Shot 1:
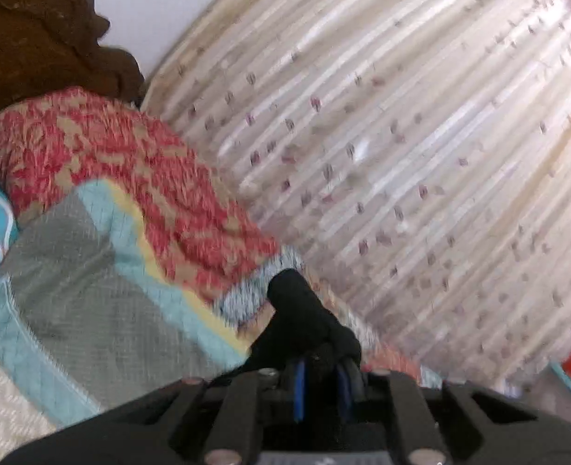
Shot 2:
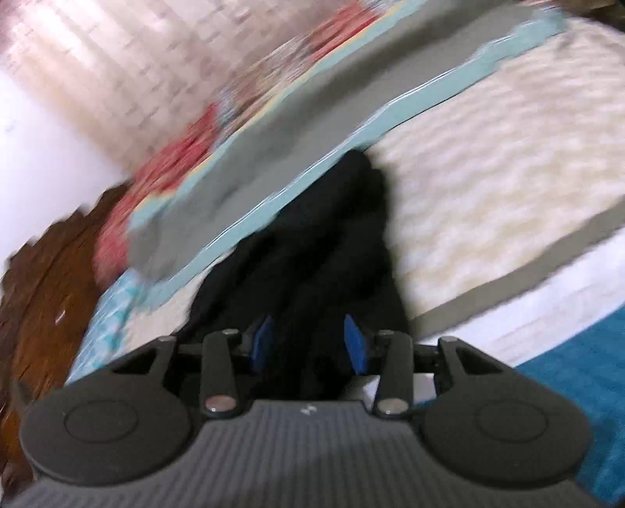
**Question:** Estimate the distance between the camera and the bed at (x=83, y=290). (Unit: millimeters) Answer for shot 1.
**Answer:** 551

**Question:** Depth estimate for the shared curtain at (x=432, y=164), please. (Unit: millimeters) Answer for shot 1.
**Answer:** 1154

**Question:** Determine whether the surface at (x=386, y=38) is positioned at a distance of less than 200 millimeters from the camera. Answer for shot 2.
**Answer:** no

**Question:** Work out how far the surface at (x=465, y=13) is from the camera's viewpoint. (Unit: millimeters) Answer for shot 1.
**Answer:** 1025

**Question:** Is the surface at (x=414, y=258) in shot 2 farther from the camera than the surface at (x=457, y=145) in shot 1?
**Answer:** no

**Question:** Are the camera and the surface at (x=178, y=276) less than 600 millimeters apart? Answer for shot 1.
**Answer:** no

